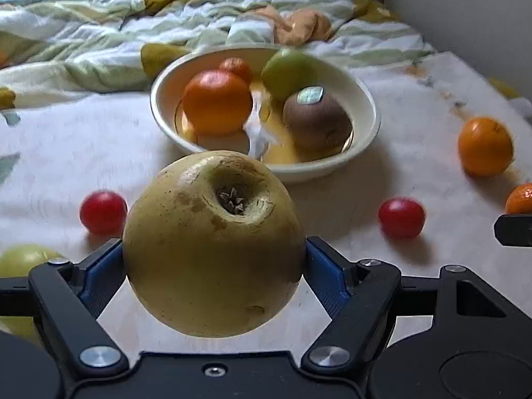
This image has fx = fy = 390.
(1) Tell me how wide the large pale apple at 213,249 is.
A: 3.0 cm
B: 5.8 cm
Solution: B
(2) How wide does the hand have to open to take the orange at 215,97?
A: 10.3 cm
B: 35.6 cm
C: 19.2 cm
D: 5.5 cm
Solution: D
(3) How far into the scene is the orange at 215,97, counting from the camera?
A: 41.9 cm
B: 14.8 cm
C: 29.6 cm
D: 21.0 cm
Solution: C
